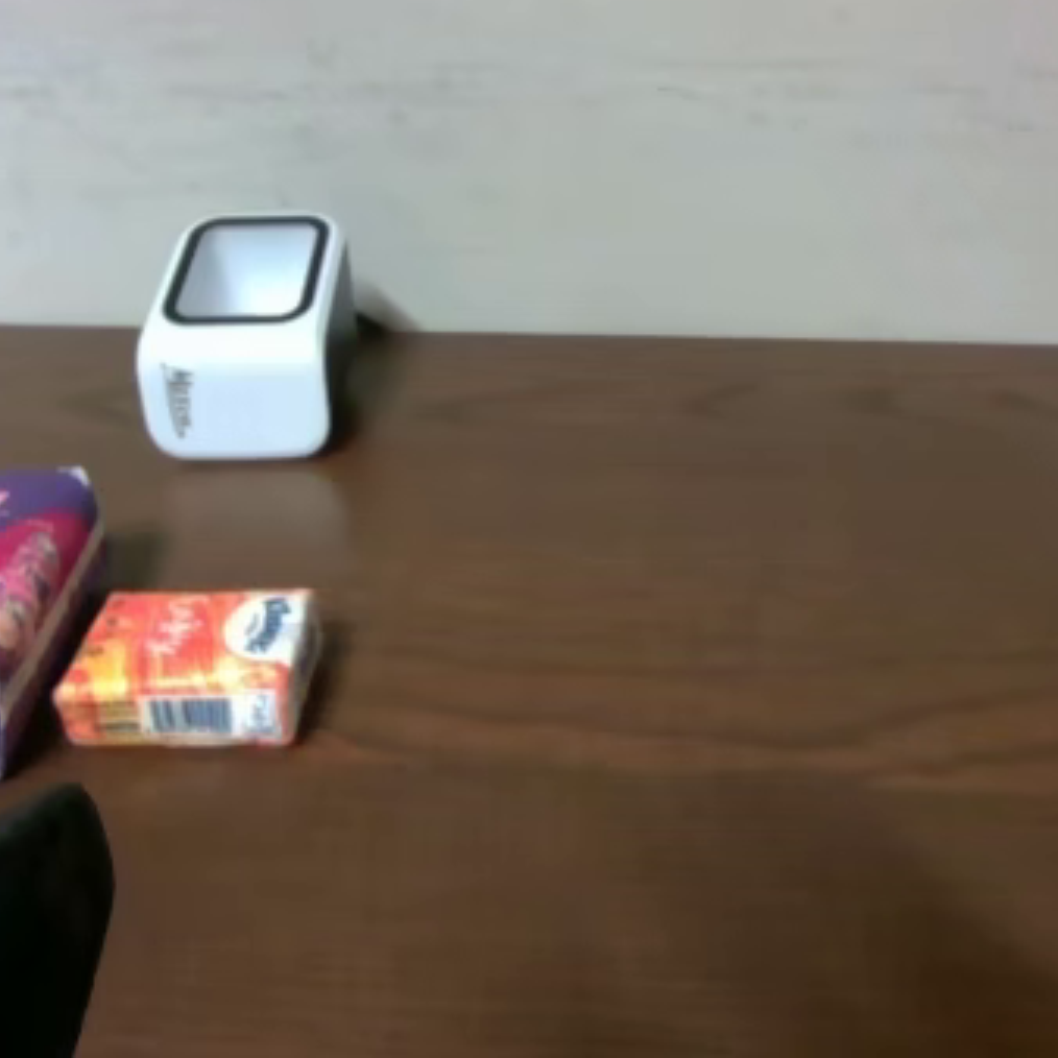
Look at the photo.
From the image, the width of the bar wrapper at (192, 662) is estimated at 5 centimeters.
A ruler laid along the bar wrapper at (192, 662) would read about 7 centimeters.
